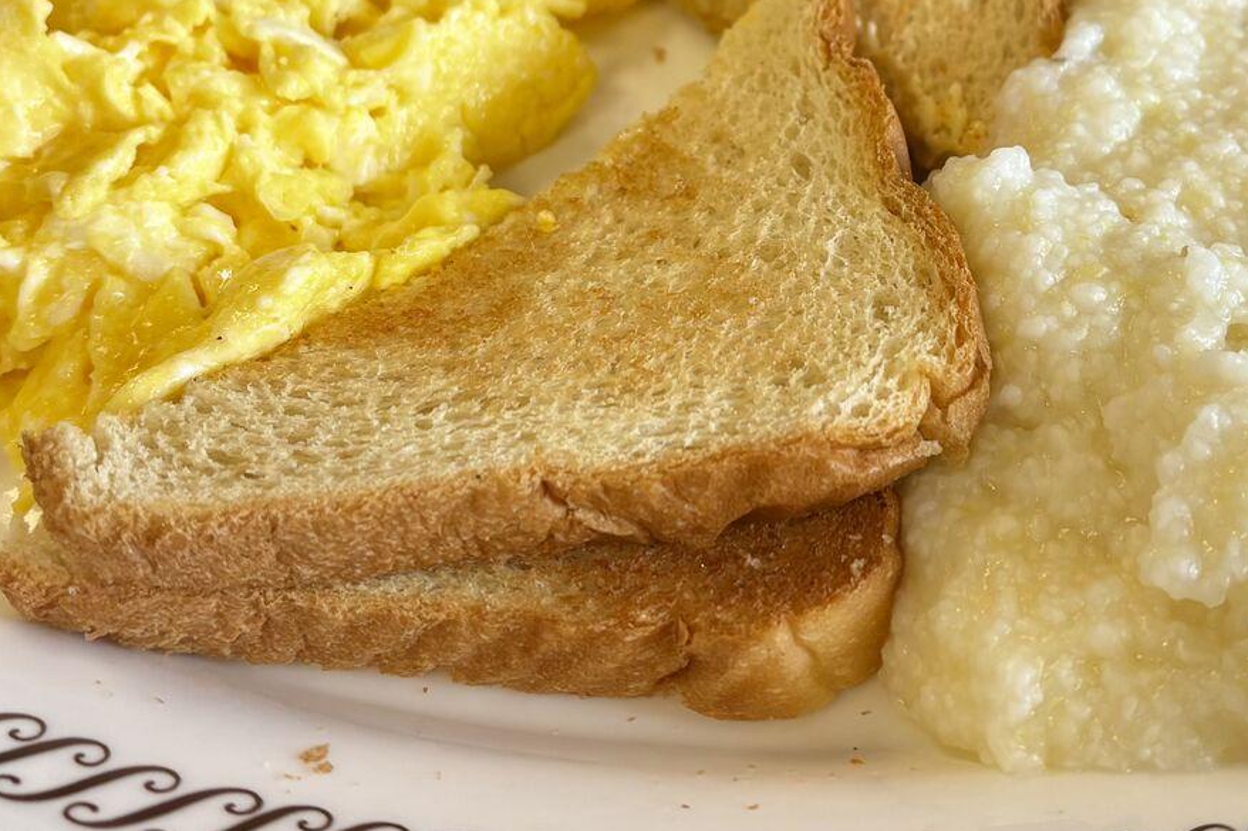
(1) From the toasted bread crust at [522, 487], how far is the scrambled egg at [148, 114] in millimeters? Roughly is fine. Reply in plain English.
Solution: I'd say 73 millimeters.
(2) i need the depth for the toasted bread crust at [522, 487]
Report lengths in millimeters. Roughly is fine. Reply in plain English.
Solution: 282 millimeters, roughly.
